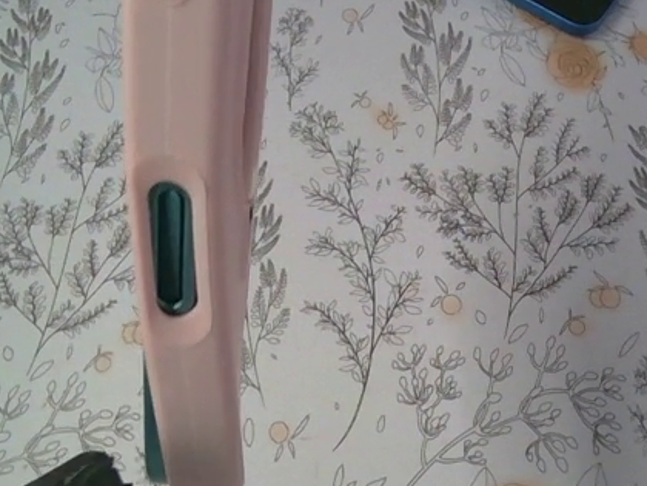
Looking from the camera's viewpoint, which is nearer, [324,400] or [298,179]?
[324,400]

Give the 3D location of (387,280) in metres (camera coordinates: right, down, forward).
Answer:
(0.029, 0.016, 0.291)

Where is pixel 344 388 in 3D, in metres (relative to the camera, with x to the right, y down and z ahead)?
(0.010, 0.061, 0.278)

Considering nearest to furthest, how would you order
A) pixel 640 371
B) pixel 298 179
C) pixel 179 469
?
pixel 179 469
pixel 640 371
pixel 298 179

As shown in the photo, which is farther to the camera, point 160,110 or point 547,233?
point 547,233

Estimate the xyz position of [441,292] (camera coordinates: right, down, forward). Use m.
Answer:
(0.052, 0.022, 0.287)

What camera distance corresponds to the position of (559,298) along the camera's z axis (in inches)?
10.98

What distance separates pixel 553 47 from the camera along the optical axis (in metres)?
0.321

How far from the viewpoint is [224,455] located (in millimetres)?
106

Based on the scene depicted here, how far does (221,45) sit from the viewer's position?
7.7 centimetres

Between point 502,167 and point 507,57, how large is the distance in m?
0.061

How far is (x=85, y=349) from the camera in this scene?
0.298 metres

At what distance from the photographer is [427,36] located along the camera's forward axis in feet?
1.088

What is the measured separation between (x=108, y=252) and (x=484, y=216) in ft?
0.559

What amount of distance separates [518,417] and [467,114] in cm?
14.3

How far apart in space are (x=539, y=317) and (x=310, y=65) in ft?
0.543

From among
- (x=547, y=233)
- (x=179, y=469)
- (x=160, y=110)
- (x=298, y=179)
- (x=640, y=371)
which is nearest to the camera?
(x=160, y=110)

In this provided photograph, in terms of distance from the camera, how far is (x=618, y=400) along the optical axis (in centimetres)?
26.2

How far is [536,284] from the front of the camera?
11.11 inches

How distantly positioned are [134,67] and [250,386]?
221 millimetres

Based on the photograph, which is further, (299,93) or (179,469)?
(299,93)

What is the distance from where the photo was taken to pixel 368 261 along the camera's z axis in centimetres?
29.5

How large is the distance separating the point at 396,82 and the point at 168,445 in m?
0.254
